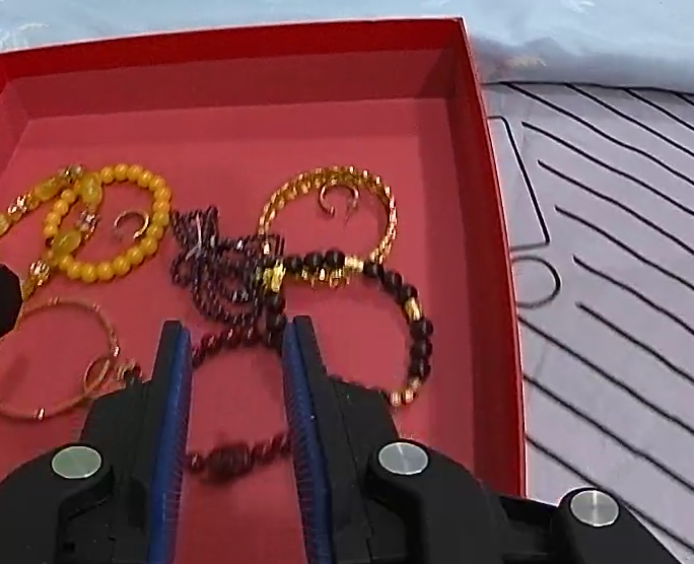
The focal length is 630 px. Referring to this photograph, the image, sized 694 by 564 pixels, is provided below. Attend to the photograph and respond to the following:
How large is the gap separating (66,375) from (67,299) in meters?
0.035

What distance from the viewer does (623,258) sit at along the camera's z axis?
246 mm

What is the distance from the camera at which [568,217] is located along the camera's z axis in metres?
0.258

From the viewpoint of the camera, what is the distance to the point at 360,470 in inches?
3.22

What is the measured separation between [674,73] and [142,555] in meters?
0.311

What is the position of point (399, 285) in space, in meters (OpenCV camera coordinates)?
(0.020, 0.002, 0.239)

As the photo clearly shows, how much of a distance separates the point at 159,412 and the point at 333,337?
0.475ft

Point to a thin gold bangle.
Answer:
(49, 357)

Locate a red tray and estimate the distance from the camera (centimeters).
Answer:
[494,236], 20.8 centimeters

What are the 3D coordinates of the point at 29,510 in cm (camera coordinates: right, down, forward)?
(-3.7, 3.0, 6.7)

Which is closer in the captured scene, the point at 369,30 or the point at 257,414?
the point at 257,414

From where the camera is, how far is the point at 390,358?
0.231 m

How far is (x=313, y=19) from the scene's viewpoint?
0.289 m

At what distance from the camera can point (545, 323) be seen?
0.234 metres

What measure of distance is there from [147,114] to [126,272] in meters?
0.097

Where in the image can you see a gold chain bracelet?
(323, 185)

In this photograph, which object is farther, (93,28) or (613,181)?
(93,28)

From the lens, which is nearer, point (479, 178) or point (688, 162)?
point (479, 178)

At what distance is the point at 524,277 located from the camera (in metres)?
0.245

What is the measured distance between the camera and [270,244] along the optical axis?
247mm
